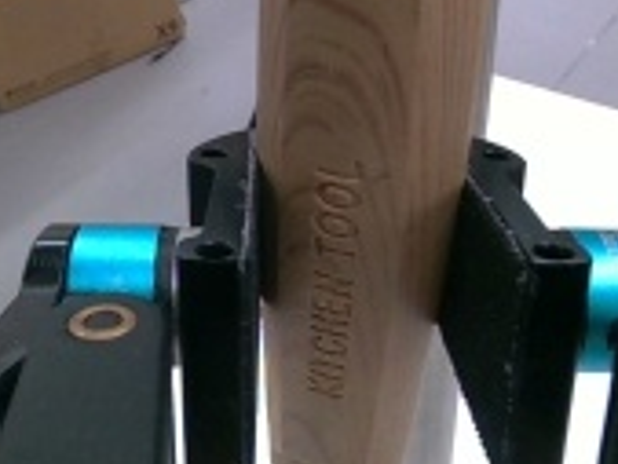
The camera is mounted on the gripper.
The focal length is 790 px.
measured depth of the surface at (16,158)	68 inches.
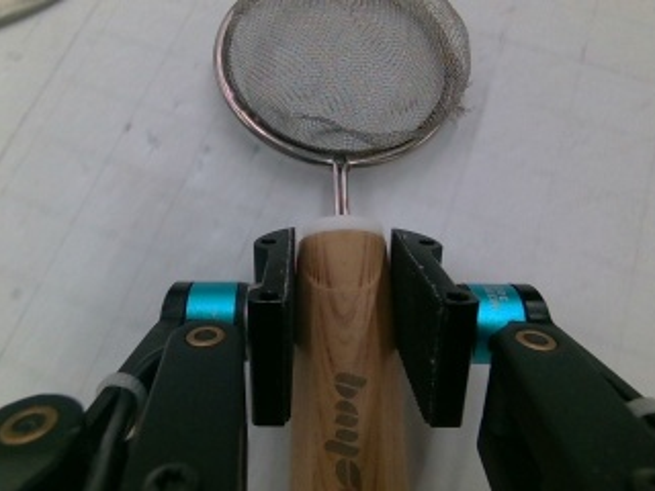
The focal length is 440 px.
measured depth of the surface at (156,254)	5 inches.
